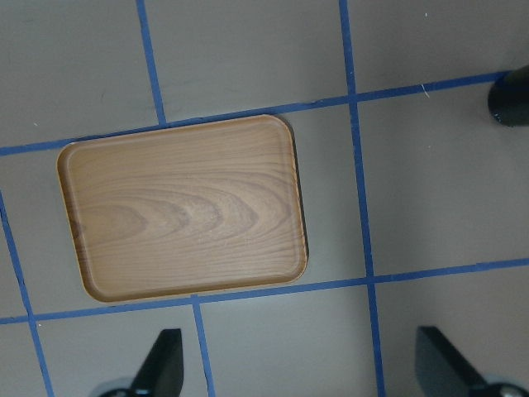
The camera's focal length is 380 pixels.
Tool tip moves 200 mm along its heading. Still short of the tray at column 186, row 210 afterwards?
yes
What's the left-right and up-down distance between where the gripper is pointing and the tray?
122 mm to the left, 4 mm up
